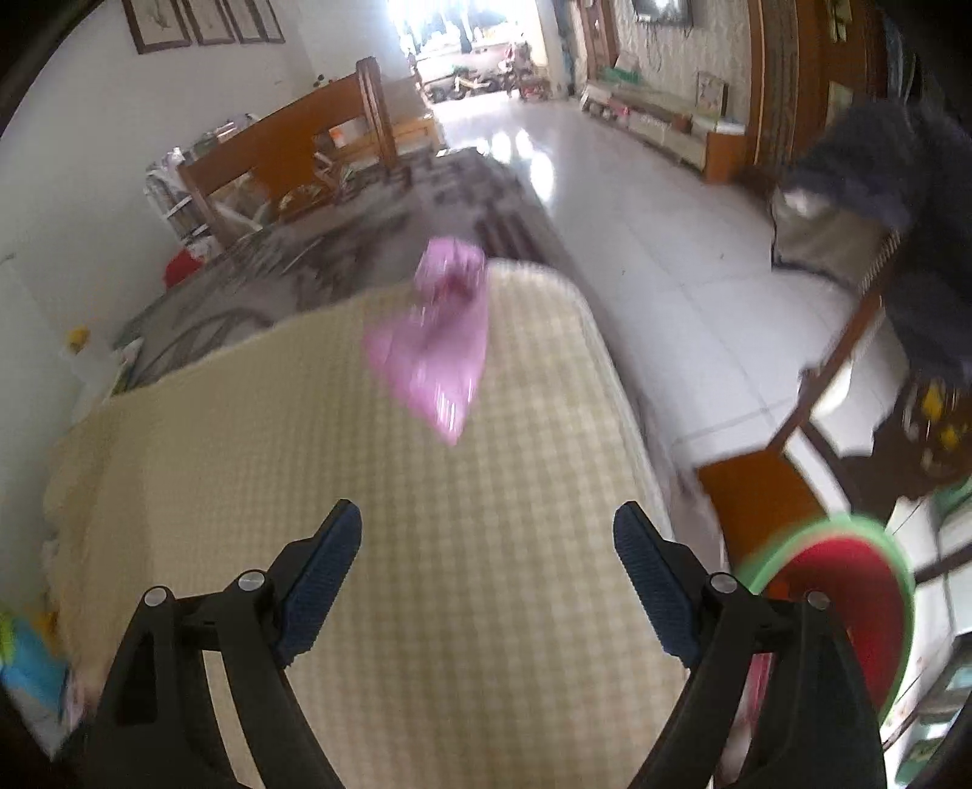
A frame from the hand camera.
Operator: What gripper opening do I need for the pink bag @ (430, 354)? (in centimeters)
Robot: 5.9
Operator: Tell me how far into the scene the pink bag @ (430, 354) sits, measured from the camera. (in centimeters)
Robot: 20.6
